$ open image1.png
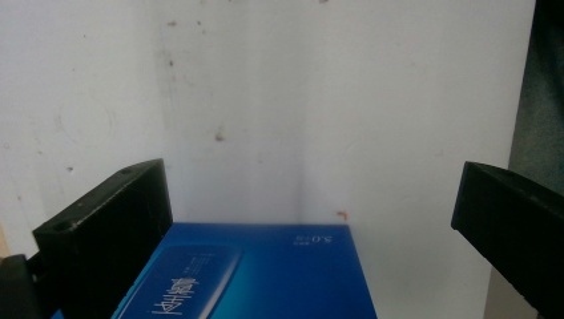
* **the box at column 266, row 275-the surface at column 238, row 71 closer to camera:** the box at column 266, row 275
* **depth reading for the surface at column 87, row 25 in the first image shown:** 24.6cm
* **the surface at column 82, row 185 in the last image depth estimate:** 28.5cm
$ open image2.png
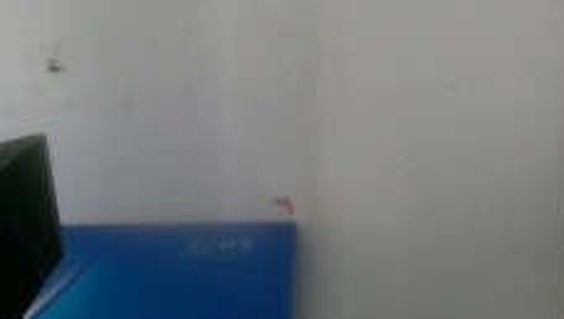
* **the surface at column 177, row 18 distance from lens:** 25.7cm
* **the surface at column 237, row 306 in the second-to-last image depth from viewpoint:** 17.6cm
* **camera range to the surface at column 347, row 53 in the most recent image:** 25.8cm
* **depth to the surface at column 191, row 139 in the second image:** 27.3cm
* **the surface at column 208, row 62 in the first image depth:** 24.7cm
